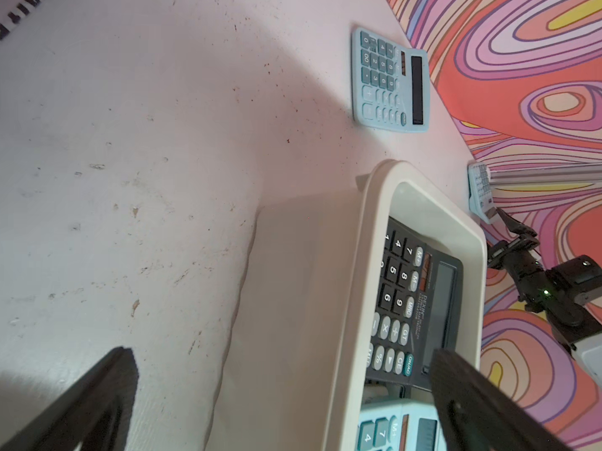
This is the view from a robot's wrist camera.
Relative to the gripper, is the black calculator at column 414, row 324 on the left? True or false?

false

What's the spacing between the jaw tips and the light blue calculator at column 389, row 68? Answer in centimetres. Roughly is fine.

Looks like 40 centimetres.

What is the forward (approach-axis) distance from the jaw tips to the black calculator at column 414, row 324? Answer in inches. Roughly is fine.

The black calculator at column 414, row 324 is 5 inches ahead.

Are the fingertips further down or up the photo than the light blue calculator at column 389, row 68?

The fingertips are further down in the photo.

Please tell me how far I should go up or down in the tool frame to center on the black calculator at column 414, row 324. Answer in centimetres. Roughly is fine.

Shift 11 centimetres down.

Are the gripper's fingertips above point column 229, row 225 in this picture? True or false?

False.

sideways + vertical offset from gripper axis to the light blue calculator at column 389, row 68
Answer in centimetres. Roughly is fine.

Shift 13 centimetres right and 7 centimetres up.

